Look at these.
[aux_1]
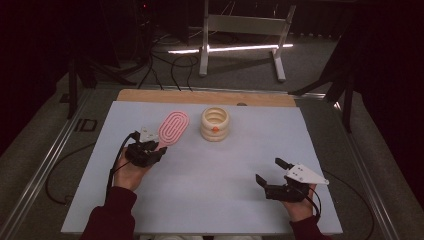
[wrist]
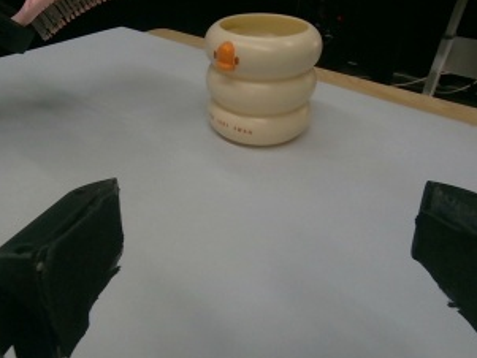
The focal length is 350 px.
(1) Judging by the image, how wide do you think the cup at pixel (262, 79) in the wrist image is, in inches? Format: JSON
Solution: {"value_in": 3.8}
